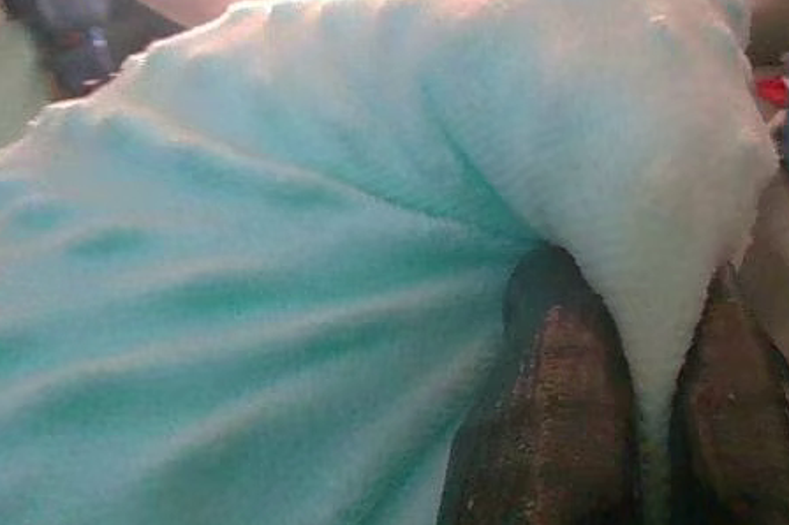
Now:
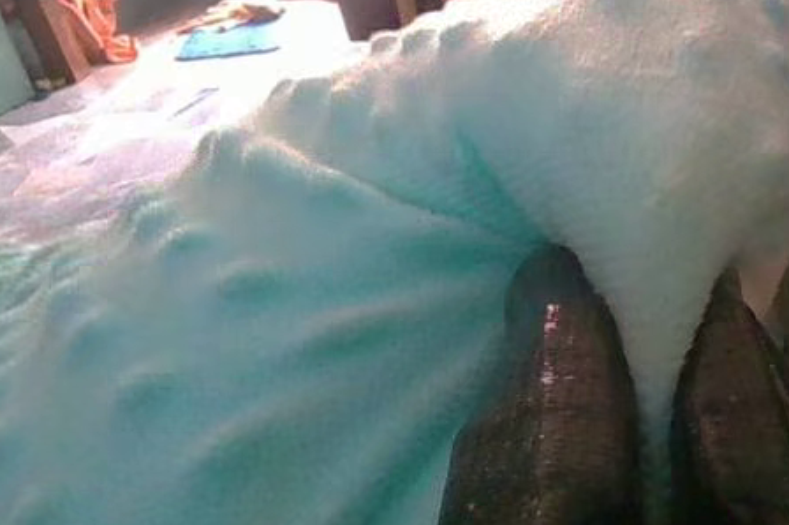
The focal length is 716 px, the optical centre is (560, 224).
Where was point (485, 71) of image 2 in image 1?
moved
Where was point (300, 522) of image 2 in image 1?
moved
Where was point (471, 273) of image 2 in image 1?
moved
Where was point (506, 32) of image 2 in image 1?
moved
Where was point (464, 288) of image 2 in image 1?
moved
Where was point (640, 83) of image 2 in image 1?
moved
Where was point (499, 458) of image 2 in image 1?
on the gripper
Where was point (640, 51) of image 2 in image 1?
moved
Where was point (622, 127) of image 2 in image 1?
moved
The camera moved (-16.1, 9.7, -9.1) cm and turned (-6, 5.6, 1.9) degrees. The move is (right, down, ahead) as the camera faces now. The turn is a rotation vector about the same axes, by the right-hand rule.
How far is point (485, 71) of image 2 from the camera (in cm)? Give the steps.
In image 1: it moved, so can't triangulate
Depth by eye ≈ 10.4 cm
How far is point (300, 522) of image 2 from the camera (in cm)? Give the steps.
In image 1: it moved, so can't triangulate
Depth by eye ≈ 7.8 cm
